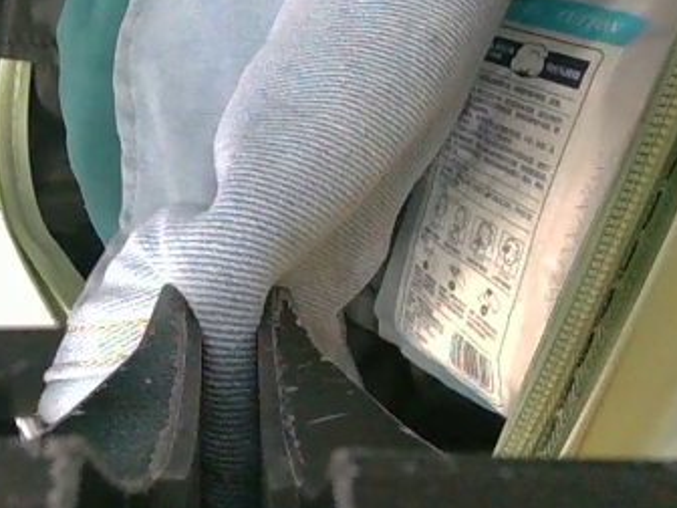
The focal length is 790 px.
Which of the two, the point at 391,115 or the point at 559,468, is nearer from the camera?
the point at 559,468

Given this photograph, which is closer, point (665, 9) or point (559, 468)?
point (559, 468)

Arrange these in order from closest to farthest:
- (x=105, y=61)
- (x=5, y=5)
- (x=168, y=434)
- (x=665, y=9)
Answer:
(x=168, y=434)
(x=665, y=9)
(x=105, y=61)
(x=5, y=5)

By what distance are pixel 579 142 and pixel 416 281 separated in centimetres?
8.1

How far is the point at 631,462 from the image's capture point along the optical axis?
3.6 cm

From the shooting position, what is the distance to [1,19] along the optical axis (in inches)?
18.03

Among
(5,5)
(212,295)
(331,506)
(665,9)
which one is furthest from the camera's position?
(5,5)

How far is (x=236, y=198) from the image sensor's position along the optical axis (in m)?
0.131

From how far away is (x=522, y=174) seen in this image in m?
0.231

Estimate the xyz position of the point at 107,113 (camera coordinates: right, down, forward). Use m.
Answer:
(-0.110, -0.067, 0.362)

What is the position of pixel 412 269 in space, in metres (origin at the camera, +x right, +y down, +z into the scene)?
(0.024, 0.004, 0.279)

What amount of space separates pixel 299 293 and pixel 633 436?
0.325 ft

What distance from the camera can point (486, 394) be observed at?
254mm

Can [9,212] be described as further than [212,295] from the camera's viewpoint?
Yes

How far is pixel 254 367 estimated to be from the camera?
0.332 ft

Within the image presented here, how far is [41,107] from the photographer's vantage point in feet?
1.473

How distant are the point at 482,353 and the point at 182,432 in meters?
0.178

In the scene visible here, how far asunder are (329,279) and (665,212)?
2.44 inches

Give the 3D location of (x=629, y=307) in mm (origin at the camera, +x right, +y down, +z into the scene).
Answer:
(53, 9, 154)

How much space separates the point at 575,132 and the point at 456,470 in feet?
0.642

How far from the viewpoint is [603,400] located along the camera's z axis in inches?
6.48

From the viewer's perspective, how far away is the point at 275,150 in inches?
5.34

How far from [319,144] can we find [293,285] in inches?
0.98
